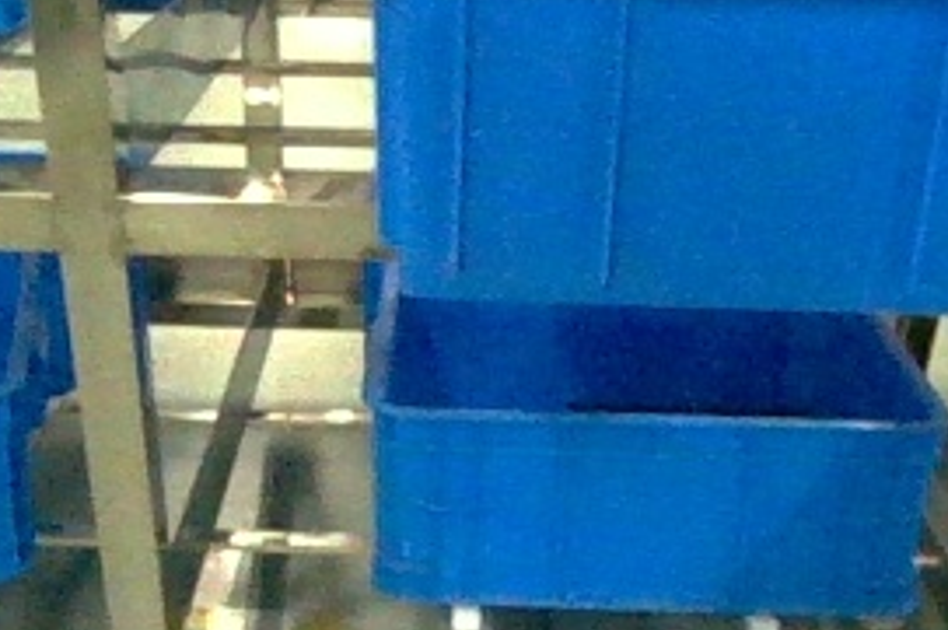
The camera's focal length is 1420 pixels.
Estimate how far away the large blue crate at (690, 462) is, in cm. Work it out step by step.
True span ≈ 40.9 cm
Edges: (374, 437), (929, 482)
Span in pixels = √((929 − 374)² + (482 − 437)²) = 557 px
Distance from the camera = focal length × true span / span in pixels = 1420 × 40.9 / 557 = 104.3 cm
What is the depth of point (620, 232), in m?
0.635
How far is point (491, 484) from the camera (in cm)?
104.2
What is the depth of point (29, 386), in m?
1.123
